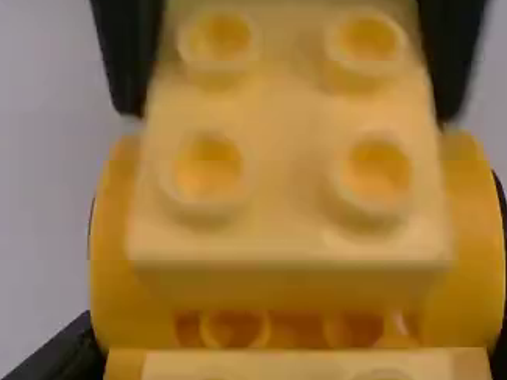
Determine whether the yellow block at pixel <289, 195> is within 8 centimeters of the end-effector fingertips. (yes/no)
Yes.
